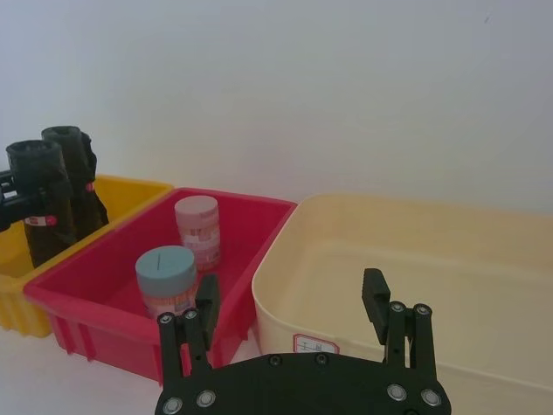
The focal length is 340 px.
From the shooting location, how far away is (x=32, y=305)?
0.301 m

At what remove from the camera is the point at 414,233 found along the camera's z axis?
16.92 inches

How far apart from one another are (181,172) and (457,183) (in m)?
0.415

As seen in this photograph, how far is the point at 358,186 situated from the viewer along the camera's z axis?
48.8cm

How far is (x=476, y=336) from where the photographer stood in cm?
33.1

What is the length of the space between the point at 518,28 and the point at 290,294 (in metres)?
0.370

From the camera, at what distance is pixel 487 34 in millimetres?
366

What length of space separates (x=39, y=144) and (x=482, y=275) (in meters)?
0.506

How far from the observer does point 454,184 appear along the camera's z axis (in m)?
0.444

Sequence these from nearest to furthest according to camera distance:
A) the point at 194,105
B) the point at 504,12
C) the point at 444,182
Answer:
1. the point at 504,12
2. the point at 444,182
3. the point at 194,105

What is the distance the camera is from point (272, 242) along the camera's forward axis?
0.344 meters

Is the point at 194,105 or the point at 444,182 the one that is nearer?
the point at 444,182

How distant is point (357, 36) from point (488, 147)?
0.207 m

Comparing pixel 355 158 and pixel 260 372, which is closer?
pixel 260 372

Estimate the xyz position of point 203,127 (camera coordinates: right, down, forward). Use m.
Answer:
(-0.113, -0.123, 0.526)

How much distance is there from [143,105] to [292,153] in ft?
0.832

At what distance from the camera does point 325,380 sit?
10.5cm

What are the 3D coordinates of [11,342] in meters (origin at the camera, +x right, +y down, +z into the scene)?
(-0.247, 0.126, 0.319)

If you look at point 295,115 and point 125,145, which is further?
point 125,145

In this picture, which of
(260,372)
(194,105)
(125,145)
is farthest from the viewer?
(125,145)

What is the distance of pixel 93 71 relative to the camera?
0.549 meters

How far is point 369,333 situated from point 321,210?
16.3cm

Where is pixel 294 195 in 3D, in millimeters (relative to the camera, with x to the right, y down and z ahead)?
(28, -19, 525)
